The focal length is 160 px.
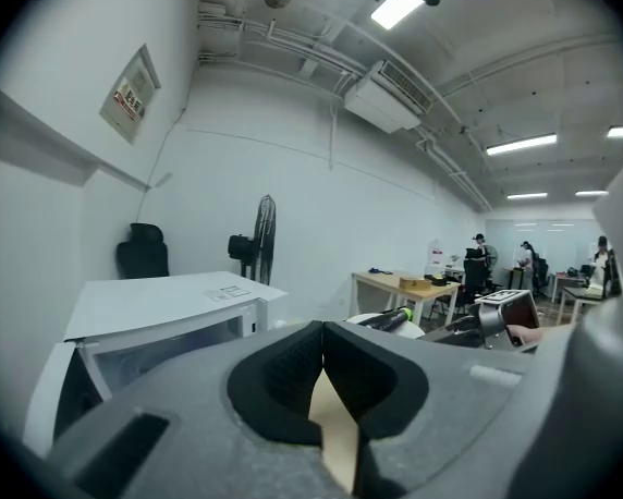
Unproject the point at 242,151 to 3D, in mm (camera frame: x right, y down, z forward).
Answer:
(-701, -964, 1436)

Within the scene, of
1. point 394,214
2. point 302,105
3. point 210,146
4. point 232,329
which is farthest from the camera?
point 394,214

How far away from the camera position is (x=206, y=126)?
125.1 centimetres

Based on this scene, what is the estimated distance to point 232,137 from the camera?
1375 mm

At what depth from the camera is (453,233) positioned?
348.1 centimetres

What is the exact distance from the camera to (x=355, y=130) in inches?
76.44

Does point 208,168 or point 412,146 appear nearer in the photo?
point 208,168

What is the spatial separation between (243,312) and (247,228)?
1.341 metres

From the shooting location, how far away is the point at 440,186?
3.042m

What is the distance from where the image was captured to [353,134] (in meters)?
1.936

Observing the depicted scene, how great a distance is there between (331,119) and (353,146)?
1.525 feet

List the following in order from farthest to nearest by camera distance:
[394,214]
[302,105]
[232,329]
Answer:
[394,214]
[302,105]
[232,329]

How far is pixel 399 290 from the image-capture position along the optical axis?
1.426 metres

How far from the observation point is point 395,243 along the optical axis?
2.444 m

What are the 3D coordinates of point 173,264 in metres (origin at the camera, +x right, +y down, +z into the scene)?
(-1.264, 0.146, 1.283)

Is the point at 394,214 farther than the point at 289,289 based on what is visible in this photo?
Yes

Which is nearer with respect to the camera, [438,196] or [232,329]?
[232,329]

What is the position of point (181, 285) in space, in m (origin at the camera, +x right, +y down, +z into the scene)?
(-0.324, 0.093, 0.352)

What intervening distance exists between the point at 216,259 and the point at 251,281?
120.6 centimetres

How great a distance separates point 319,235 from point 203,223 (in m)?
1.201

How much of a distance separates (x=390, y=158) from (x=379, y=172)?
418 millimetres

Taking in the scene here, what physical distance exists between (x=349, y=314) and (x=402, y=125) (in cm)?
279.3

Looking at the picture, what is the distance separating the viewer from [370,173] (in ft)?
6.935
